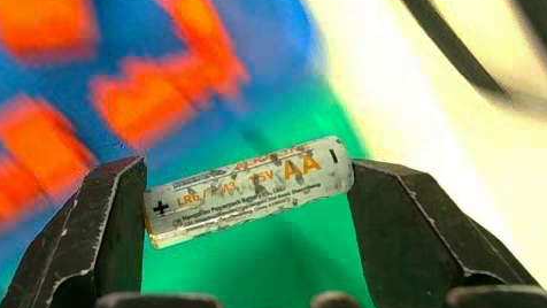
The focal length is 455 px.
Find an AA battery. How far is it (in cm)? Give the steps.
Position in the image: (247, 192)
Edges: (144, 221), (352, 161)
Size in pixels = sqrt((352 - 144)^2 + (221 - 161)^2) = 216 px
Actual size ≈ 4.7 cm
Distance from the camera = focal length * actual size / size in pixels = 455 * 4.7 / 216 = 9.9 cm
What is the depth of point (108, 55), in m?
0.18
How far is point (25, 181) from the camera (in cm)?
16.7
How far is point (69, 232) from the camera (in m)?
0.07
